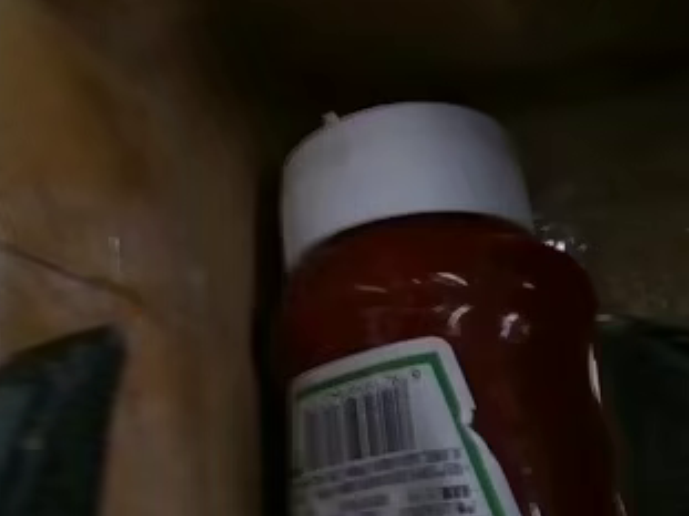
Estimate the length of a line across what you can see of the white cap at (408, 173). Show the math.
True span ~ 4.0 cm
Endpoints: (283, 195), (515, 156)
Apparent span = sqrt((515 - 283)**2 + (195 - 156)**2) = 235 px
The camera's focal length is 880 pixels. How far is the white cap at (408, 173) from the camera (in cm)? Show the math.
Depth = focal length * true span / apparent span = 880 * 4.0 / 235 = 15.0 cm
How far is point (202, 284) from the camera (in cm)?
13.9
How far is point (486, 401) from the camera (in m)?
0.122
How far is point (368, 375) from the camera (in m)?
0.129
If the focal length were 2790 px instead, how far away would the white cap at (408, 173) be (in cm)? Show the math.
Depth = focal length * true span / apparent span = 2790 * 4.0 / 235 = 47.5 cm
